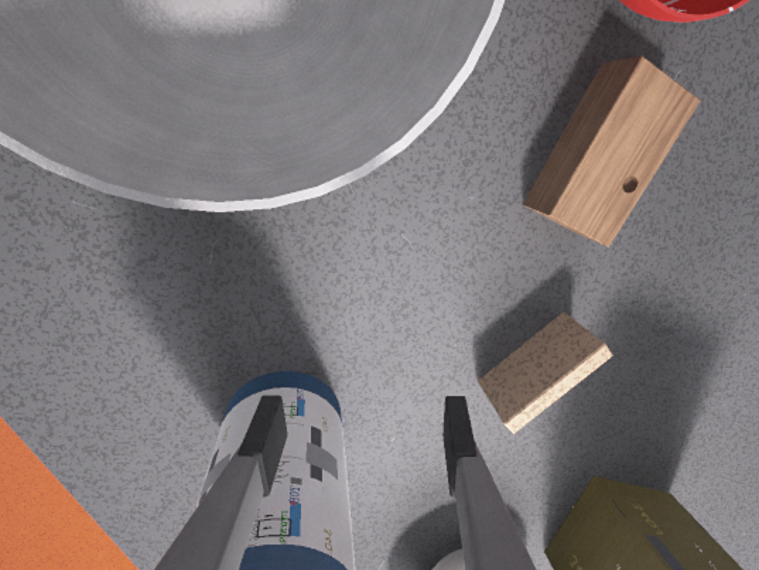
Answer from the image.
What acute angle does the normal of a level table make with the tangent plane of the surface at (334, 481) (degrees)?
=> 0 degrees
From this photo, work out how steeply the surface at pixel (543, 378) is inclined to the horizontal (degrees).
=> 90 degrees
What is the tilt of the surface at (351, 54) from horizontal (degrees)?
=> 39 degrees
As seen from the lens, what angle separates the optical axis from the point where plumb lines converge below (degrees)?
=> 23 degrees
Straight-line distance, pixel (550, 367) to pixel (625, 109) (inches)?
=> 5.1 in
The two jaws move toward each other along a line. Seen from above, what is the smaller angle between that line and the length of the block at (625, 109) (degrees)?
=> 63 degrees
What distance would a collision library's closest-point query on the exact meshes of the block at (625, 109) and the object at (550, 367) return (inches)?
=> 1.9 in
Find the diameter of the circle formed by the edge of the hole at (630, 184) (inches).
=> 0.3 in
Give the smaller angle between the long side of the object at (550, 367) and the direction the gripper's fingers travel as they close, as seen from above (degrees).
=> 39 degrees
